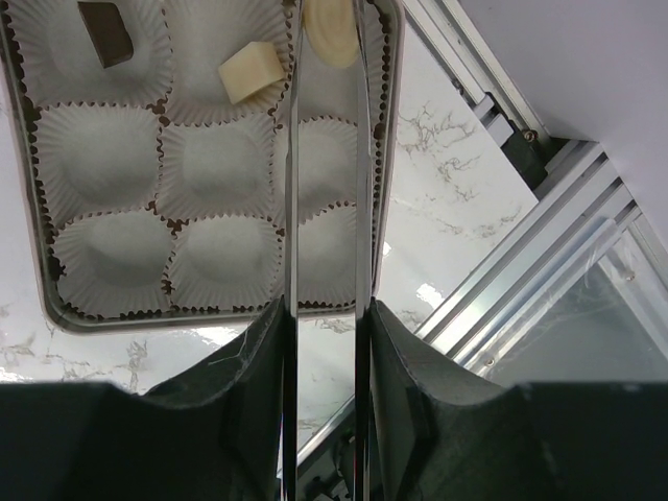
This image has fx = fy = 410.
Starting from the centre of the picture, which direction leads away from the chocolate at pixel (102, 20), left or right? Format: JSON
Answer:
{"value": "right"}
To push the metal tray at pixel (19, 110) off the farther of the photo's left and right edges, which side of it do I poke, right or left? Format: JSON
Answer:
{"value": "left"}
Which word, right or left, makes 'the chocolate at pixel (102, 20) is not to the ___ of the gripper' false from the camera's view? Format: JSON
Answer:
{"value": "left"}
